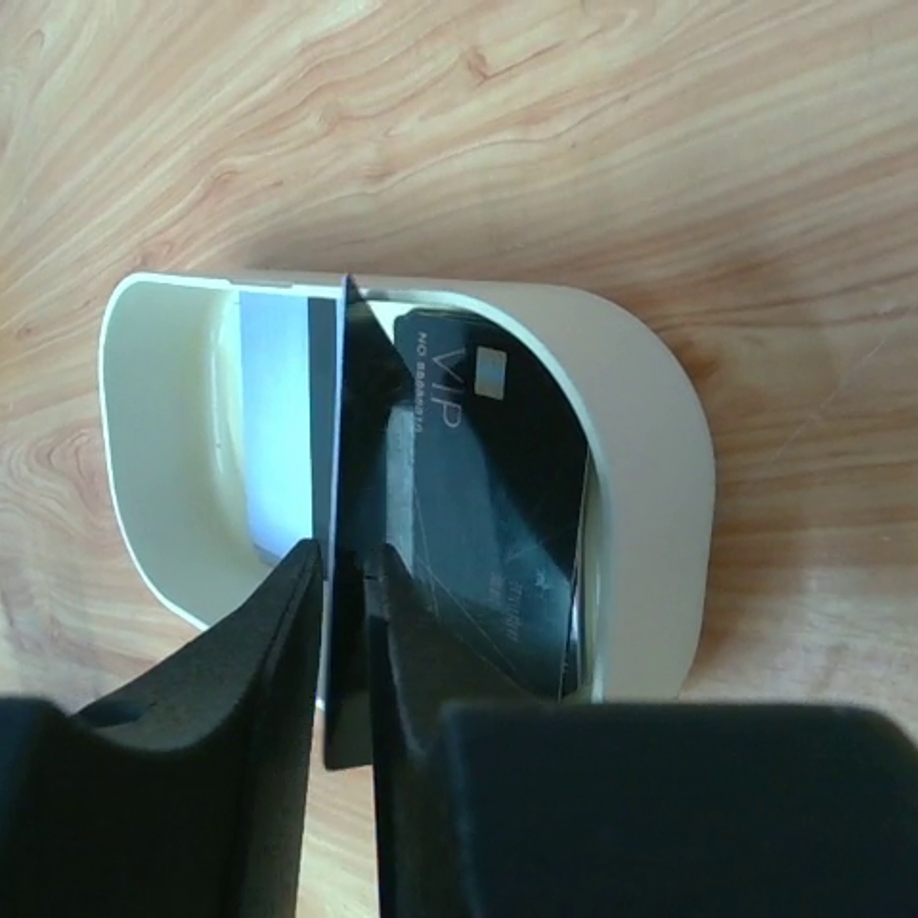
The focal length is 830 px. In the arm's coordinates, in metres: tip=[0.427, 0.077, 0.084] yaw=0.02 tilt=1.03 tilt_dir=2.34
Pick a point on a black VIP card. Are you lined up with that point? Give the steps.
Black VIP card: pixel (496, 505)
Going straight down, the gripper lands at: (528, 514)
Gap right in the picture ≈ -0.009 m
Gap up in the picture ≈ 0.000 m
Picture right, in the arm's axes = (cos(yaw), sin(yaw)) = (cos(0.02), sin(0.02)) = (1.000, 0.020)
Picture up, in the arm's axes = (-sin(yaw), cos(yaw)) = (-0.020, 1.000)
Move = gap right × picture right + gap up × picture up = -0.009 × (1.000, 0.020) + 0.000 × (-0.020, 1.000) = (-0.009, 0.000) m
Target = tip + move = (0.427, 0.077) + (-0.009, 0.000) = (0.418, 0.077) m
Length of the move = √((-0.009)² + 0.000²) = 0.009 m
Lined up (within 0.02 m)? 0.009 < 0.02, so yes
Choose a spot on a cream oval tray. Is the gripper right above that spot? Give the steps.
Cream oval tray: pixel (647, 410)
Going straight down, the gripper lands at: (528, 514)
Gap right in the picture ≈ 0.037 m
Gap up in the picture ≈ 0.029 m
Picture right, in the arm's axes = (cos(yaw), sin(yaw)) = (cos(0.02), sin(0.02)) = (1.000, 0.020)
Picture up, in the arm's axes = (-sin(yaw), cos(yaw)) = (-0.020, 1.000)
Move = gap right × picture right + gap up × picture up = 0.037 × (1.000, 0.020) + 0.029 × (-0.020, 1.000) = (0.036, 0.030) m
Target = tip + move = (0.427, 0.077) + (0.036, 0.030) = (0.463, 0.107) m
Length of the move = √(0.036² + 0.030²) = 0.047 m
Lined up (within 0.02 m)? 0.047 ≥ 0.02, so no
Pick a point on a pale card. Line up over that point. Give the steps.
Pale card: pixel (270, 410)
Going straight down, the gripper lands at: (528, 514)
Gap right in the picture ≈ -0.103 m
Gap up in the picture ≈ 0.013 m
Picture right, in the arm's axes = (cos(yaw), sin(yaw)) = (cos(0.02), sin(0.02)) = (1.000, 0.020)
Picture up, in the arm's axes = (-sin(yaw), cos(yaw)) = (-0.020, 1.000)
Move = gap right × picture right + gap up × picture up = -0.103 × (1.000, 0.020) + 0.013 × (-0.020, 1.000) = (-0.103, 0.011) m
Target = tip + move = (0.427, 0.077) + (-0.103, 0.011) = (0.324, 0.088) m
Length of the move = √((-0.103)² + 0.011²) = 0.104 m
Lined up already (within 0.02 m)? 0.104 ≥ 0.02, so no
